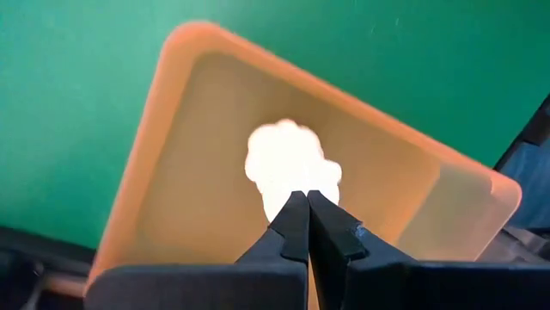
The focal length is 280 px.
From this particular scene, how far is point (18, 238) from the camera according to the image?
0.693 ft

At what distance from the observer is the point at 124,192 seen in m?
0.218

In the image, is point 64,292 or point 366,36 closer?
point 366,36

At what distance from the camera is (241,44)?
0.649 ft

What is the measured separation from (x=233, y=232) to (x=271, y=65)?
0.476ft

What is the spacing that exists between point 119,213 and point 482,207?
0.331 meters

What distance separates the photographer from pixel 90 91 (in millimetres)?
190

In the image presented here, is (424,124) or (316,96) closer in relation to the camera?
(316,96)

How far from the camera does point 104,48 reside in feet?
0.601

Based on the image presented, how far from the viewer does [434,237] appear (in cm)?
24.7

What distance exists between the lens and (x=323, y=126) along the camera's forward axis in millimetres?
230

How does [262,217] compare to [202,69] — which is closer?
[202,69]

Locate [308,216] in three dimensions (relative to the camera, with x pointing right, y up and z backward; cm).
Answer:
(0.9, -1.7, -8.1)

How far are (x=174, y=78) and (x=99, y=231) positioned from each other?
5.50 inches

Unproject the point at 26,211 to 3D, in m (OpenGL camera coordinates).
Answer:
(-0.191, -0.041, -0.210)

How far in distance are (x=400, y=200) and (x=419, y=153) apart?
0.049 metres

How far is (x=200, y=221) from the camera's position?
0.237 m

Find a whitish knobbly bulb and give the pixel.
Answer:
[288,168]
